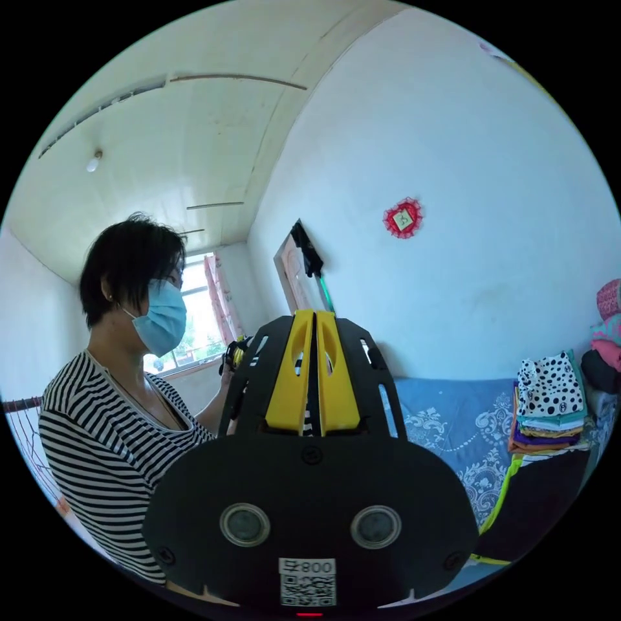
Estimate the camera's range to the bed @ (453, 420). Answer in metres.
Answer: 0.78
between the door @ (294, 274) and the wall ornament @ (403, 219) which is further from camera
Answer: door
How much deeper does the spot at (376, 292) sit in the image than the spot at (410, 323) (metres)?
Answer: 0.24
camera to the spot at (185, 178) distance pls
Answer in metres.
Answer: 1.93
Distance of the wall ornament @ (403, 219) relative to the bed @ (453, 420) (metres)?
Answer: 1.46
What's the depth of the spot at (231, 208) in this frame (metres)?
Answer: 3.22
